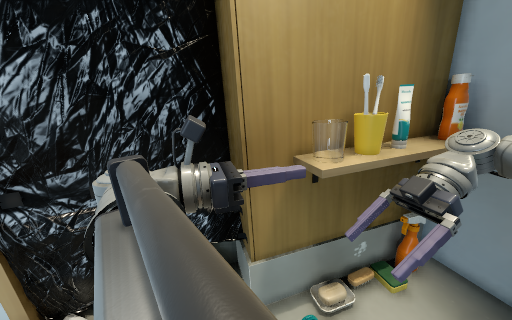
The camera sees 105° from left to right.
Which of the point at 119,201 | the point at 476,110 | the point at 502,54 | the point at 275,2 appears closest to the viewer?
the point at 119,201

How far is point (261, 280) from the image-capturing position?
59.2cm

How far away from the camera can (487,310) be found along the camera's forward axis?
567 millimetres

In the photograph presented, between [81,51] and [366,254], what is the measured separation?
103.9cm

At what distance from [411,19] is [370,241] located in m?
0.69

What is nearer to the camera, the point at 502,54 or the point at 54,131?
the point at 54,131

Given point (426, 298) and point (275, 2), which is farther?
point (426, 298)

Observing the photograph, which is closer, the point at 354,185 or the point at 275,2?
the point at 275,2

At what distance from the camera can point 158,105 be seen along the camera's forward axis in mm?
549

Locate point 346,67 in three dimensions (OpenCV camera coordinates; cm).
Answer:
(23.6, -24.2, 51.6)

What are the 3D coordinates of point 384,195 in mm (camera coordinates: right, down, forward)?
(238, 66, 365)

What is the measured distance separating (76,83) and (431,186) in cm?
76.5

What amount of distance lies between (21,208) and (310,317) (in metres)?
0.74

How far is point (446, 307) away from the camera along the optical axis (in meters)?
0.58

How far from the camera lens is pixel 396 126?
0.53 meters

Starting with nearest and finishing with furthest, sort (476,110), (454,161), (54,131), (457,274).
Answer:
(454,161)
(54,131)
(476,110)
(457,274)

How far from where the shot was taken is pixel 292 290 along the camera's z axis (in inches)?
25.29

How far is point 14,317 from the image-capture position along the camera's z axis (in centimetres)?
54.3

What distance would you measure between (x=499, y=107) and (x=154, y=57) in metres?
0.94

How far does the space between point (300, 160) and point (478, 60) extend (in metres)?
0.60

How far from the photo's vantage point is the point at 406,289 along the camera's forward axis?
643mm

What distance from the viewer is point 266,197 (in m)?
0.54

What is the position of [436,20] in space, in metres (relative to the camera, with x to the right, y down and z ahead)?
(0.517, -0.400, 0.566)
